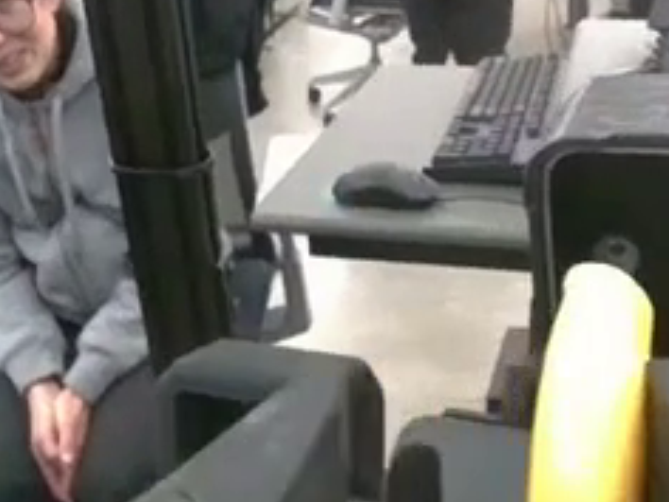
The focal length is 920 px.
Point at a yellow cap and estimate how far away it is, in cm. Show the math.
Position in the image: (585, 486)
Endpoints: (534, 439), (644, 447)
Span in pixels = √((644 − 534)² + (447 − 439)²) = 110 px
Physical span ≈ 1.2 cm
Distance = focal length × physical span ÷ span in pixels = 920 × 1.2 ÷ 110 = 10.0 cm
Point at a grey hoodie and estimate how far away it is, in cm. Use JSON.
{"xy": [18, 177], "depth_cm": 123.6}
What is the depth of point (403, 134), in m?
1.187
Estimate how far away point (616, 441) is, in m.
0.097
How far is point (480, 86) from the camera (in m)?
1.305
